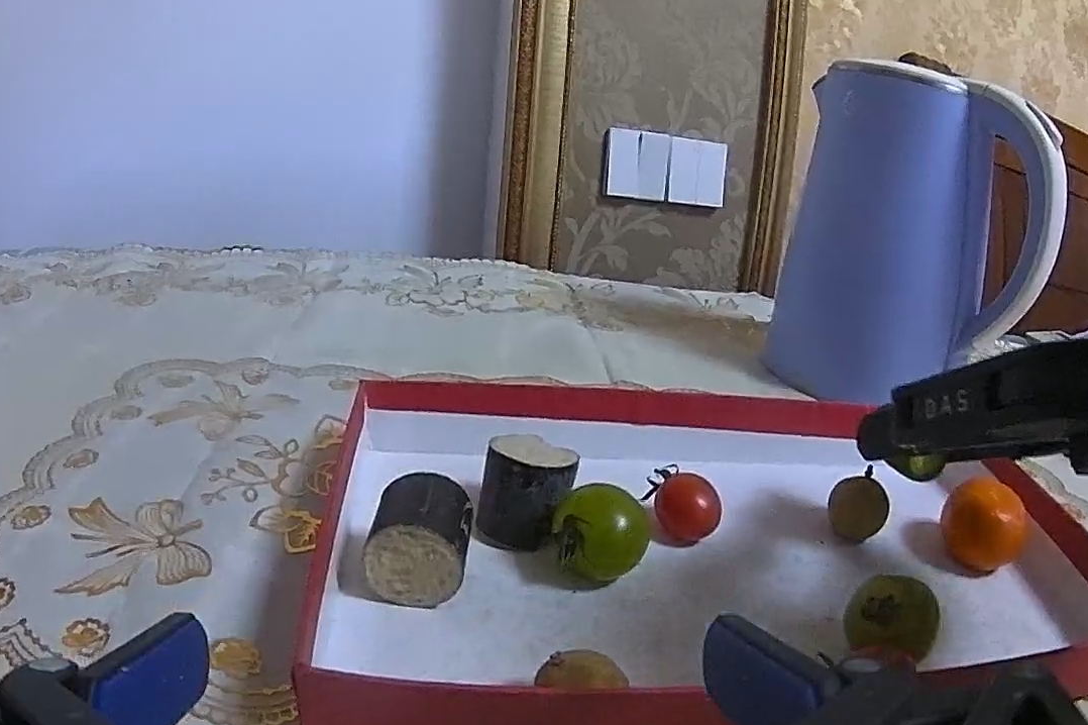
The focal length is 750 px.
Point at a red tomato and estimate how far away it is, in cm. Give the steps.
Position in the image: (686, 506)
Edge pixels: (671, 475), (703, 538)
Size in the image = √((703 - 671)² + (538 - 475)²) = 71 px
Real size ≈ 2.8 cm
Depth = focal length · real size / size in the image = 750 · 2.8 / 71 = 29.6 cm
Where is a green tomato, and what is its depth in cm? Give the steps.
Position in the image: (603, 531)
Edge pixels: (602, 483), (602, 586)
Size in the image = 586 - 483 = 103 px
Real size ≈ 3.6 cm
Depth = focal length · real size / size in the image = 750 · 3.6 / 103 = 26.2 cm
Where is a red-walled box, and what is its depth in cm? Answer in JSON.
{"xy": [490, 723], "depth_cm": 18.0}
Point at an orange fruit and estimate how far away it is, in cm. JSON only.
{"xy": [981, 523], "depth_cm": 26.9}
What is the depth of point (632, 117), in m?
0.900
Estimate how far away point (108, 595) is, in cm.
23.9
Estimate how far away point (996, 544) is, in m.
0.265
